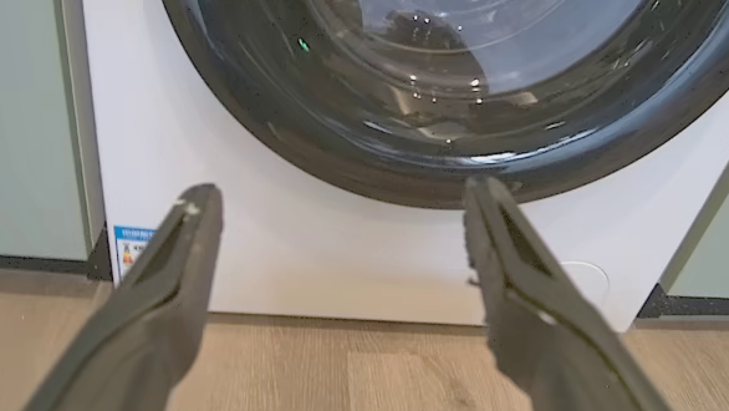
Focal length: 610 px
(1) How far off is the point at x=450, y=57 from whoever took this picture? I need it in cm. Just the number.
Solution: 50.8
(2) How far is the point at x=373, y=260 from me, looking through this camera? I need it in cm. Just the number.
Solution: 64.7
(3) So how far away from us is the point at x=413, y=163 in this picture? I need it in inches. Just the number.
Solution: 20.8
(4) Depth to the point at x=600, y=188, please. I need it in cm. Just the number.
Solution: 59.9
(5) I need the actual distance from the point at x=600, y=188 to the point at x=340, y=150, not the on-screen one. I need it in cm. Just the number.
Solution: 26.6
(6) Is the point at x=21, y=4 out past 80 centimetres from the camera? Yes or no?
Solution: no
